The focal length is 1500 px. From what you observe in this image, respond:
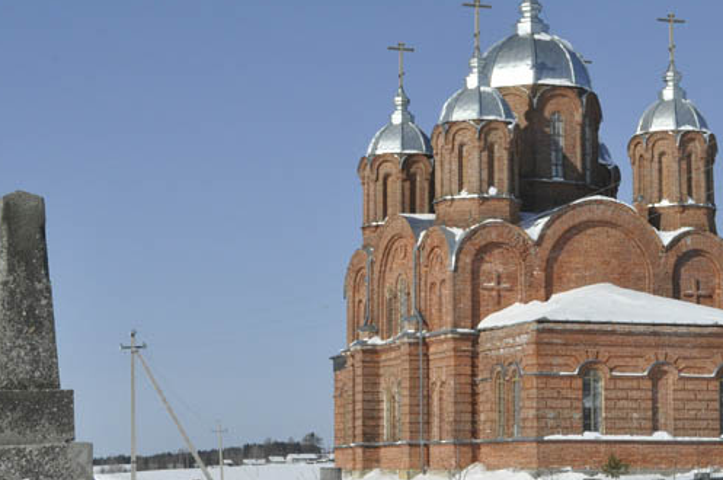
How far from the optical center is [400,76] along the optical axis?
48.9 meters

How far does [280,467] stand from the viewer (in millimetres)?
66898

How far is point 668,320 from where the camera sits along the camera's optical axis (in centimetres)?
3648

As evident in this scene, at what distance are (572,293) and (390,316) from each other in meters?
6.40

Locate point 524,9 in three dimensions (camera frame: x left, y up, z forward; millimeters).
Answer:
(-5055, 7147, 47043)

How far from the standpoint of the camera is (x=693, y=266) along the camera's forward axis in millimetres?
41986

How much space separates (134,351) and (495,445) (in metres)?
19.5

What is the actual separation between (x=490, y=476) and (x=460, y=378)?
3.38 metres

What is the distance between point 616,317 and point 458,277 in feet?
16.0

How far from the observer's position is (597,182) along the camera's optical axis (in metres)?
46.0

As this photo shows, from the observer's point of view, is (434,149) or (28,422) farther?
(434,149)

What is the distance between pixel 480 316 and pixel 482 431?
319 cm

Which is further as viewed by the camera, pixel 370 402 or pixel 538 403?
pixel 370 402

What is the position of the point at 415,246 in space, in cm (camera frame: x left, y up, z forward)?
(-149, -18, 4161)

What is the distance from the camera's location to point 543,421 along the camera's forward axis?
35582 millimetres

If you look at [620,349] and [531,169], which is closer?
[620,349]

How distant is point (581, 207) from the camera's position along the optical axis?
40.7 metres

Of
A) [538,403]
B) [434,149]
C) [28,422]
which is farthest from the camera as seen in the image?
[434,149]

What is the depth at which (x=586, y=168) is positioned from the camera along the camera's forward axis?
45144 mm

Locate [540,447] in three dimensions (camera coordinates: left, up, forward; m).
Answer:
(-4.25, -4.92, 35.46)

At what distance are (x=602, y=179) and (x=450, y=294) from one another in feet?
34.9

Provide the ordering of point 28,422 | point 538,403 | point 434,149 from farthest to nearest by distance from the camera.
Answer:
point 434,149 → point 538,403 → point 28,422

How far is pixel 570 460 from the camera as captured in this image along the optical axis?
35.6 m
